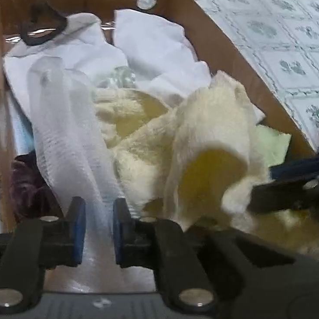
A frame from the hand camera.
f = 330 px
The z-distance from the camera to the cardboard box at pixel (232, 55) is 289 millimetres.
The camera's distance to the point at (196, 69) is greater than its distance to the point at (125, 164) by 150 millimetres.
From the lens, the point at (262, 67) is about 386 millimetres away.
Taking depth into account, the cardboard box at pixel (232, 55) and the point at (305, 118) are 128 millimetres apart.
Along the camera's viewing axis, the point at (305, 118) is 349 millimetres out.
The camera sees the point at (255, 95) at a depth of 273 millimetres.
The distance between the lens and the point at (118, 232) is 108 millimetres.
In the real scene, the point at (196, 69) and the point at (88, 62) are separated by 107 millimetres, point to point.
